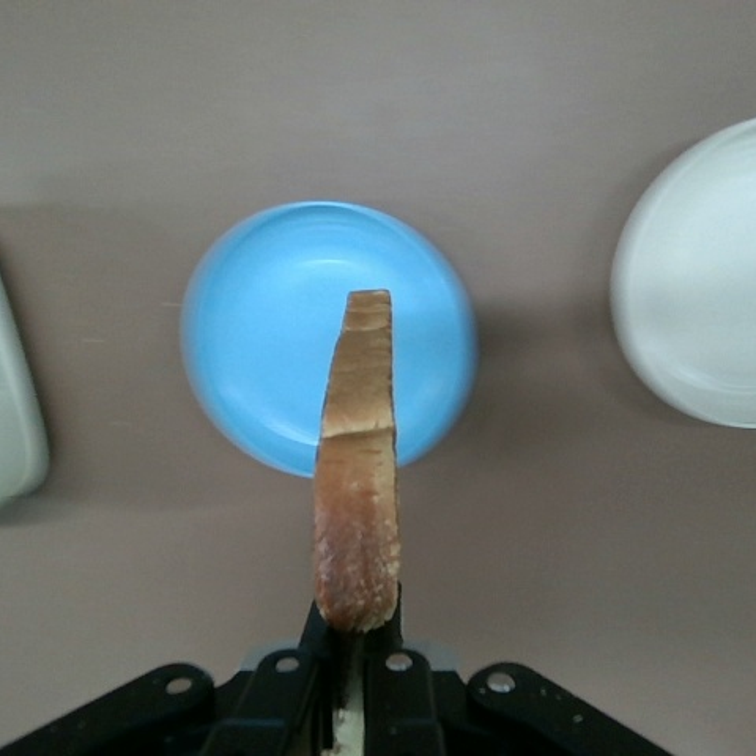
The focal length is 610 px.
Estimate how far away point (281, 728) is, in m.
0.091
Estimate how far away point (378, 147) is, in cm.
40.9
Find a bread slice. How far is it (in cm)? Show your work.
Pixel: (356, 547)
Opposite edges: (317, 462), (396, 462)
Span in pixels = 396 − 317 = 79 px
Real span ≈ 1.7 cm
Distance = focal length × real span / span in pixels = 610 × 1.7 / 79 = 13.1 cm
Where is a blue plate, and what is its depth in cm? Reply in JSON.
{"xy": [270, 287], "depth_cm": 43.8}
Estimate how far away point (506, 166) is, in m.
0.404
